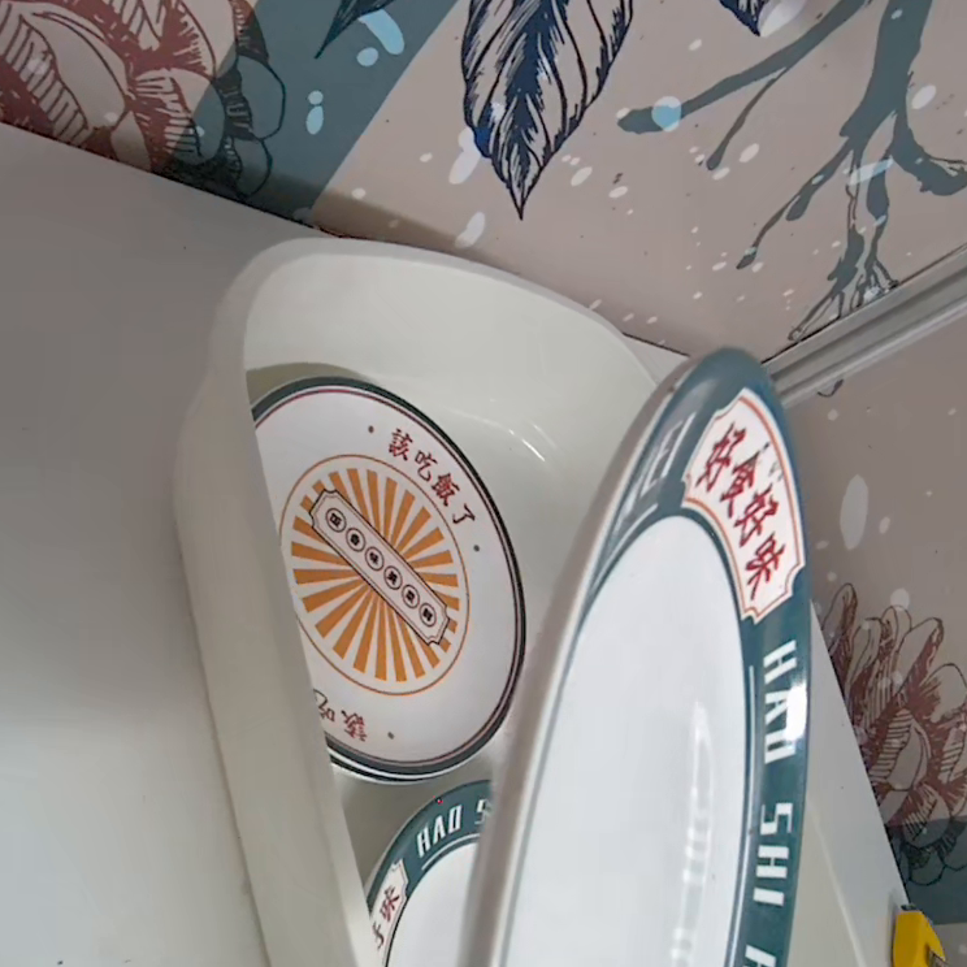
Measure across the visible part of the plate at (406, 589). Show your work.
Actual size ≈ 18.2 cm
Edges: (363, 383), (441, 772)
Apparent size = √((441 − 363)² + (772 − 383)²) = 397 px
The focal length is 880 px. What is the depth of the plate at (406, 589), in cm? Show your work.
Distance from the camera = focal length × actual size ÷ apparent size = 880 × 18.2 ÷ 397 = 40.3 cm
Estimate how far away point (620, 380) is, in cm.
51.7
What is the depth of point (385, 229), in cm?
54.3
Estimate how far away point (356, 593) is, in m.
0.406
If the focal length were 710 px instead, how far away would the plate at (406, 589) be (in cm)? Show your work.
Distance from the camera = focal length × actual size ÷ apparent size = 710 × 18.2 ÷ 397 = 32.5 cm
